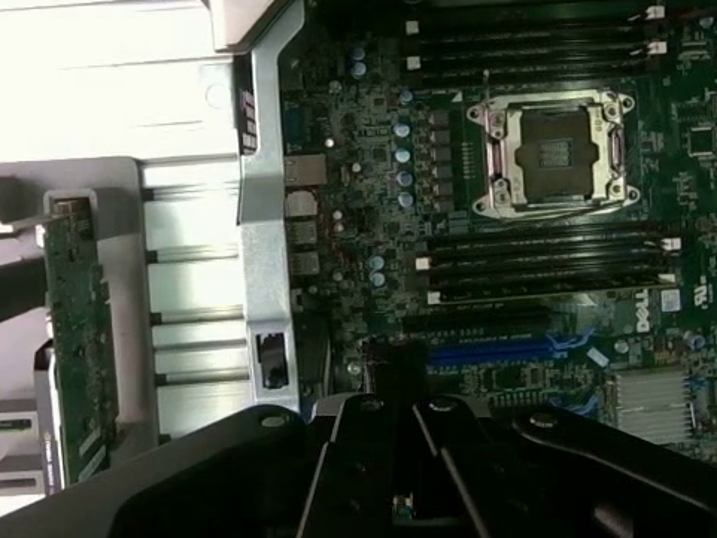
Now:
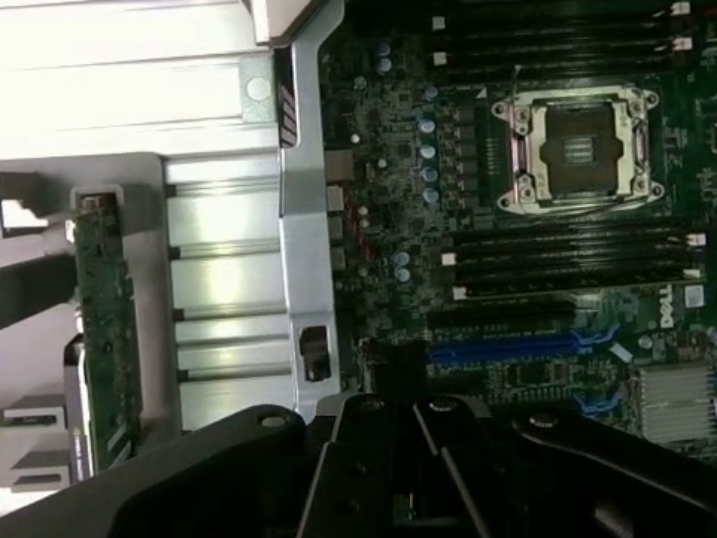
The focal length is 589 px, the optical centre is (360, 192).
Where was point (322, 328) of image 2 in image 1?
[280, 335]
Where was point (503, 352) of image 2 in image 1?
[479, 356]
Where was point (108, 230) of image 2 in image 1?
[80, 234]
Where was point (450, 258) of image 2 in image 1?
[425, 263]
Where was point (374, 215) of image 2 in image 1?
[349, 219]
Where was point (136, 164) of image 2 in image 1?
[111, 168]
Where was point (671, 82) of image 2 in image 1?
[647, 86]
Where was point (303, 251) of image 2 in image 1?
[260, 258]
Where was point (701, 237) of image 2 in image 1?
[676, 241]
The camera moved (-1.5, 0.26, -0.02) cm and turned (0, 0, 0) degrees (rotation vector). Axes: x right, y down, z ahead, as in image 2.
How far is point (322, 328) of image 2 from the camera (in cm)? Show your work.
Match in image 1: (280, 335)
Lens distortion: small
With the camera's turn undone = (280, 335) rotated by (0, 0, 0) degrees = (280, 335)
Parallax in x = 280 - 322 = -42 px
Pixels from centre = 280 - 360 = -80 px
Depth = (focal length · move right - pixels from centre · move ahead) / parallax = (589 · (-1.5) - (-80) · (-0.02)) / (-42) = (-883.5 - 1.6) / (-42) = -885.1 / (-42) = 21.1 cm
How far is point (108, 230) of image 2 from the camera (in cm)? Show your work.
Match in image 1: (80, 234)
Lens distortion: small
With the camera's turn undone = (80, 234) rotated by (0, 0, 0) degrees = (80, 234)
Parallax in x = 80 - 108 = -28 px
Pixels from centre = 80 - 360 = -280 px
Depth = (focal length · move right - pixels from centre · move ahead) / parallax = (589 · (-1.5) - (-280) · (-0.02)) / (-28) = (-883.5 - 5.6) / (-28) = -889.1 / (-28) = 31.8 cm
